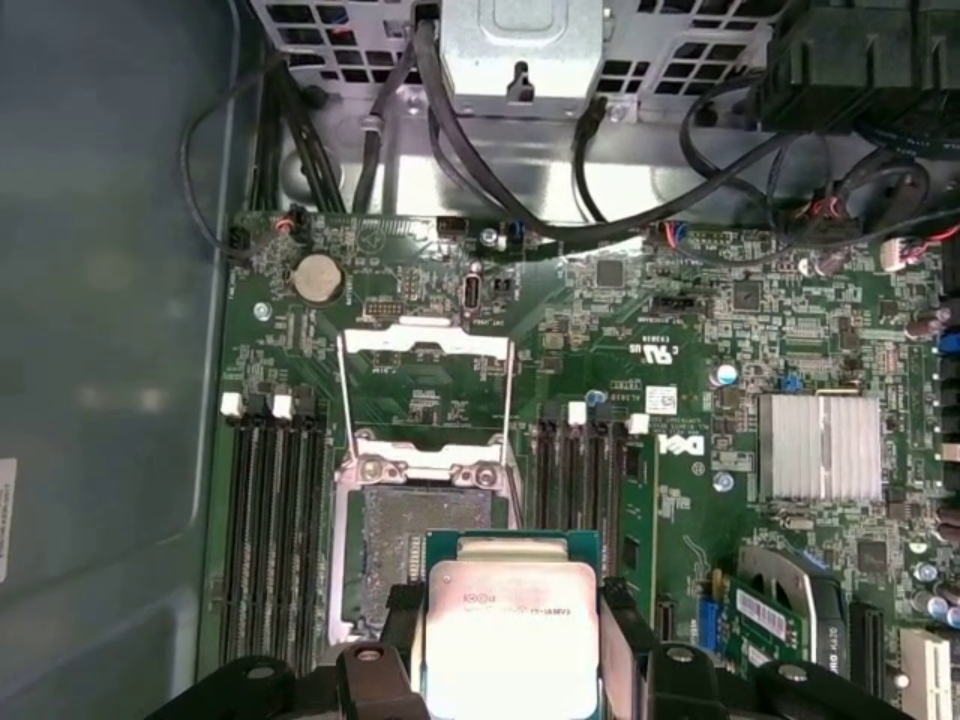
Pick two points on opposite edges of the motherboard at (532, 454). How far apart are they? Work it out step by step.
Actual size ≈ 30.0 cm
Opposite edges: (216, 441), (942, 471)
Size in the image = √((942 − 216)² + (471 − 441)²) = 727 px
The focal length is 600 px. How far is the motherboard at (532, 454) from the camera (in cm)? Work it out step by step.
Distance from the camera = focal length × actual size ÷ size in the image = 600 × 30.0 ÷ 727 = 24.8 cm
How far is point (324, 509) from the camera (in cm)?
24.2
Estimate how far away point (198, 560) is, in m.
0.24
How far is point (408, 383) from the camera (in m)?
0.25
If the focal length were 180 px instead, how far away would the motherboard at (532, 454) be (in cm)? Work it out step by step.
Distance from the camera = focal length × actual size ÷ size in the image = 180 × 30.0 ÷ 727 = 7.4 cm
